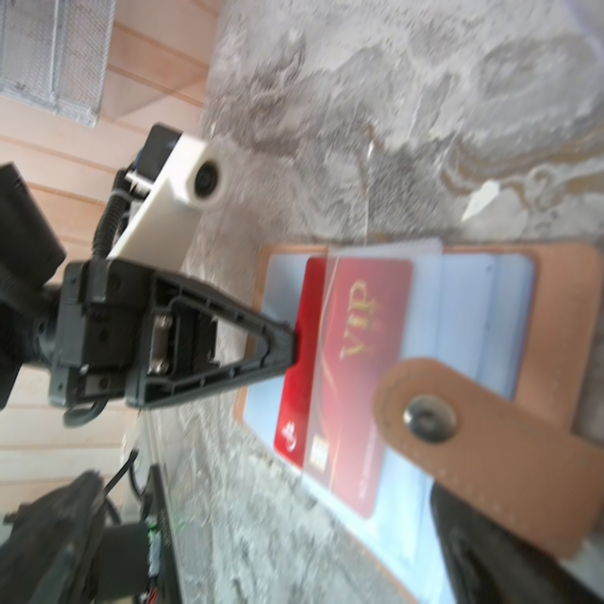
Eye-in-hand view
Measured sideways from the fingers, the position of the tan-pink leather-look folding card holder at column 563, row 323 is 7 centimeters to the right.
